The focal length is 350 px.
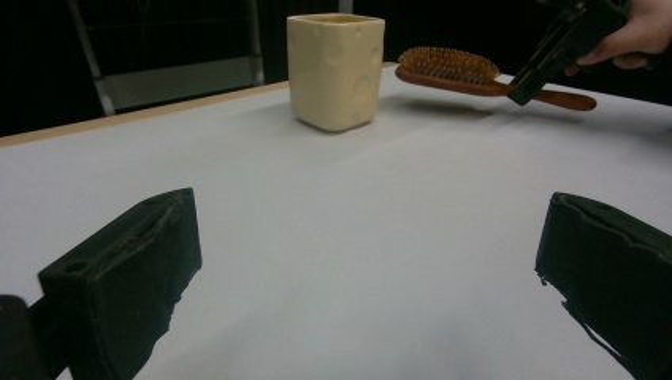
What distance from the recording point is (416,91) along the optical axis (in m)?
0.53

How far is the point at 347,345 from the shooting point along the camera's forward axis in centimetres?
16.3

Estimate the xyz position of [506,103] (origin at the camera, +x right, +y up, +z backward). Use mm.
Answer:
(240, 123, -484)

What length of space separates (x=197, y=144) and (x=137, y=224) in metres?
0.30

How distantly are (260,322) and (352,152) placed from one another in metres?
0.20

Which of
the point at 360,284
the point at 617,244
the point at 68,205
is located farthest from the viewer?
the point at 68,205

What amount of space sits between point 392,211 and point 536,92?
27.7cm

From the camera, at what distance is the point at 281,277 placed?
0.20 m

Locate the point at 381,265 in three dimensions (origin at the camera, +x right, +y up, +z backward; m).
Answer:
(0.027, -0.046, -0.210)

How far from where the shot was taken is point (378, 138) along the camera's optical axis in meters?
0.37

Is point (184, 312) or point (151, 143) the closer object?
point (184, 312)

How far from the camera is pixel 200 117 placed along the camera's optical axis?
0.42 m

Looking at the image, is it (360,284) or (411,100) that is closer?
(360,284)

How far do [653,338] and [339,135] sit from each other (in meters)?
0.33

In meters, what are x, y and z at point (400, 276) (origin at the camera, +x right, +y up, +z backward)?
(0.037, -0.050, -0.202)

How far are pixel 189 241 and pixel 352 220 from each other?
6.61 inches

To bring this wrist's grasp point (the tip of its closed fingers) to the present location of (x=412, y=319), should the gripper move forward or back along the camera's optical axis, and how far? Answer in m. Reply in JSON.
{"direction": "forward", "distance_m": 0.064}

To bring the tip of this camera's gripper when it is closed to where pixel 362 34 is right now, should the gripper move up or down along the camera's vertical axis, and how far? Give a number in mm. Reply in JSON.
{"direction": "up", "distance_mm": 160}

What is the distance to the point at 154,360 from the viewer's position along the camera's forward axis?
0.506 ft

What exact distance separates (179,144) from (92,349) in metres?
0.32

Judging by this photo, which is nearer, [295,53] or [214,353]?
[214,353]

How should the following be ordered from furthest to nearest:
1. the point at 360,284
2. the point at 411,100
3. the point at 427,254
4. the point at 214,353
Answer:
the point at 411,100
the point at 427,254
the point at 360,284
the point at 214,353

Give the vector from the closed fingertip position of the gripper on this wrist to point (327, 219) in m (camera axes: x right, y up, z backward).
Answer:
(-0.016, -0.013, -0.134)

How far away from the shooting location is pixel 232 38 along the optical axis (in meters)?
1.84

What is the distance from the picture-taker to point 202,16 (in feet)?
5.58

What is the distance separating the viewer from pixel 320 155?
0.33 m

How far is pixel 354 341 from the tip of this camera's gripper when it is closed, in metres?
0.08
